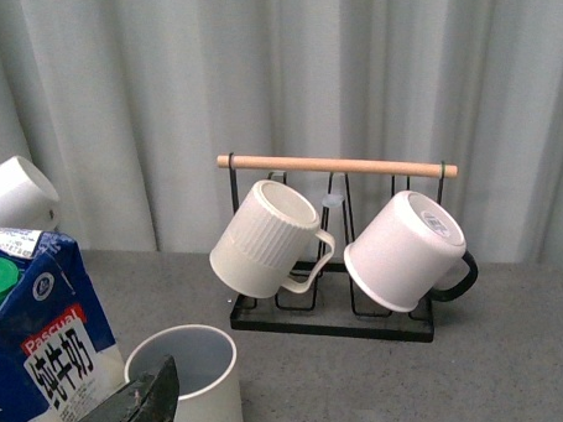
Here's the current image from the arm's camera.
Compute the lateral displacement of the small white cup at x=274, y=225 from the center of the fingertips. A rough figure will do. Write numbers in words. Answer: Left: six centimetres
Along the tool's pointing axis, how far past the tip is the small white cup at x=274, y=225? A rough figure will do. Write numbers in words. Answer: Thirty-four centimetres
